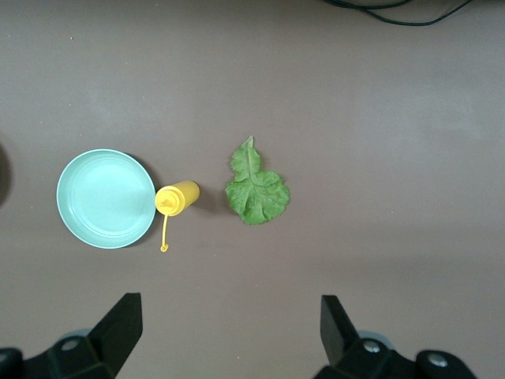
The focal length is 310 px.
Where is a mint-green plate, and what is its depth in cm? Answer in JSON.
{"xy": [106, 193], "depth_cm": 61.4}
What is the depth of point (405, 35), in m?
0.569
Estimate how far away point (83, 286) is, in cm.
64.9
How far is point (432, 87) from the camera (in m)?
0.579
